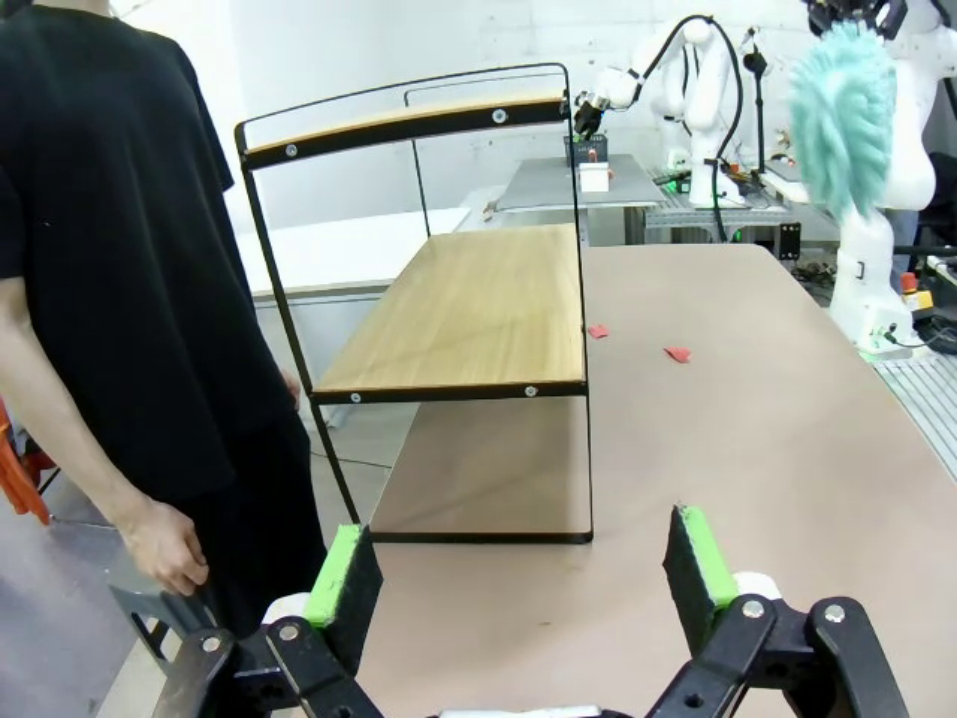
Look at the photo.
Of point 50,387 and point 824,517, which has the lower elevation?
point 824,517
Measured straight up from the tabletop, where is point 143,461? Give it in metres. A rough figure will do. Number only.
0.05
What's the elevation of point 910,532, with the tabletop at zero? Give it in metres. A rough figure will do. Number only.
0.00
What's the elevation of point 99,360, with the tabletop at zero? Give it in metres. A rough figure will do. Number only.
0.18
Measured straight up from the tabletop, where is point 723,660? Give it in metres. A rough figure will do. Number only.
0.27
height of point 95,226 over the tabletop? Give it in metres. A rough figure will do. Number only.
0.31
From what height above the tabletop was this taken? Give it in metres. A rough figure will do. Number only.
0.35
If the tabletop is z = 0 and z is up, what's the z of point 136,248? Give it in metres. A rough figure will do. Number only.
0.27
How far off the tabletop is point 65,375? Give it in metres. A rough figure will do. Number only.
0.18
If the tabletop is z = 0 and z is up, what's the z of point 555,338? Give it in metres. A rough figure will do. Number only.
0.16
